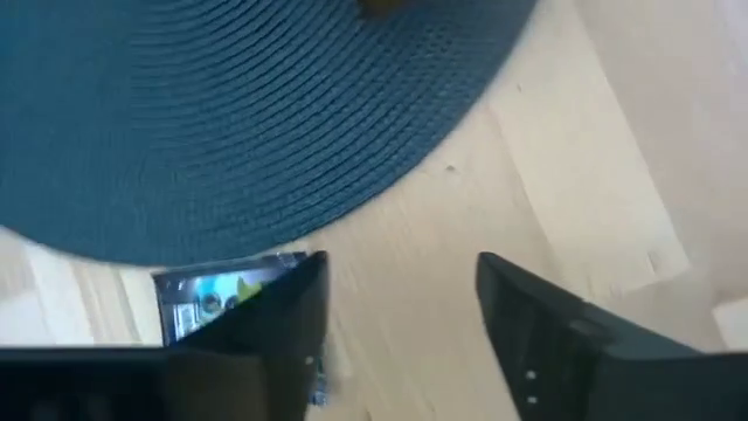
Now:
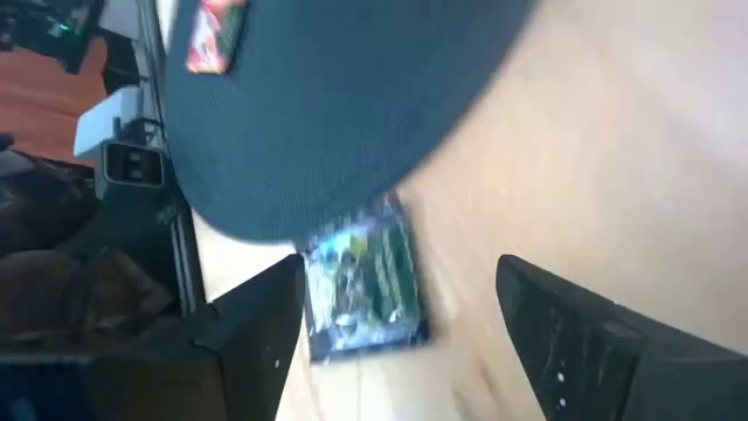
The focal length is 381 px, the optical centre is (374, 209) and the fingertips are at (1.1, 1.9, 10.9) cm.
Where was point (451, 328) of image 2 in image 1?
[343, 385]
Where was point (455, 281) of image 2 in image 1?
[353, 345]
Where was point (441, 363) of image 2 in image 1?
[329, 416]
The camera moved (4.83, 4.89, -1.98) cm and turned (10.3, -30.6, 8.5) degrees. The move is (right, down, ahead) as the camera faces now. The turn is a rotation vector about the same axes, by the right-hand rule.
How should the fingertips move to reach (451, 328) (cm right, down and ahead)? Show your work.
Same point in image 1: (343, 385)
Lens distortion: small
Corrected for the turn = (343, 385) rotated by (-10.3, 30.6, -8.5) degrees = (611, 497)
Shift in y = 497 - 328 = 169 px
Pixels from centre = 497 - 209 = 288 px
Depth = (focal length · move down - pixels from centre · move ahead) / shift = (381 · 4.89 - 288 · (-1.98)) / 169 = (1863.09 - (-570.24)) / 169 = 2433.33 / 169 = 14.4 cm
Right of the camera = (x - centre x) · depth / focal length = (451 - 374) · 14.4 / 381 = 2.9 cm
Down from the camera = (y - centre y) · depth / focal length = (328 - 209) · 14.4 / 381 = 4.5 cm
Offset = (right, down, depth) - fingertips = (2.9, 4.5, 14.4) - (1.1, 1.9, 10.9) = (1.8, 2.6, 3.5) cm
If I closed now, would that point be between the fingertips? no
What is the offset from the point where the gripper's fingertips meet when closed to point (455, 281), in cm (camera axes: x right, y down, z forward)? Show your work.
Same point in image 1: (353, 345)
Lens distortion: small
Corrected for the turn = (353, 345) rotated by (-10.3, 30.6, -8.5) degrees = (614, 442)
Shift in y = 442 - 281 = 161 px
Pixels from centre = 442 - 209 = 233 px
Depth = (focal length · move down - pixels from centre · move ahead) / shift = (381 · 4.89 - 233 · (-1.98)) / 161 = (1863.09 - (-461.34)) / 161 = 2324.43 / 161 = 14.4 cm
Right of the camera = (x - centre x) · depth / focal length = (455 - 374) · 14.4 / 381 = 3.1 cm
Down from the camera = (y - centre y) · depth / focal length = (281 - 209) · 14.4 / 381 = 2.7 cm
Offset = (right, down, depth) - fingertips = (3.1, 2.7, 14.4) - (1.1, 1.9, 10.9) = (2.0, 0.8, 3.5) cm
If I closed now, would that point be between the fingertips? no
